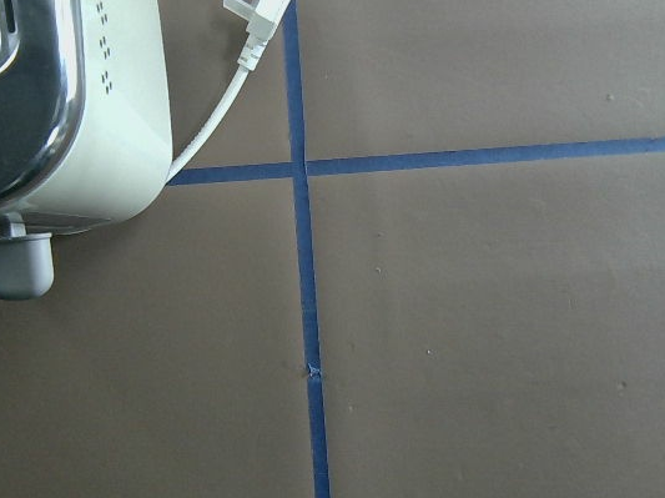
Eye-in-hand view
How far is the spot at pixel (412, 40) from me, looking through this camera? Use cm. The spot at pixel (412, 40) sits about 37.3 cm away.
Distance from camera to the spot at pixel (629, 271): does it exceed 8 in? yes
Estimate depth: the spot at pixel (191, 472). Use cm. It's roughly 37.7 cm from the lens.
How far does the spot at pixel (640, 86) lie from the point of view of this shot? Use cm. Close to 38.5 cm.
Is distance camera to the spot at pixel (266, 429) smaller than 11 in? no
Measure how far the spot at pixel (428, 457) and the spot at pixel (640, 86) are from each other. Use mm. Around 280 mm, point to point.
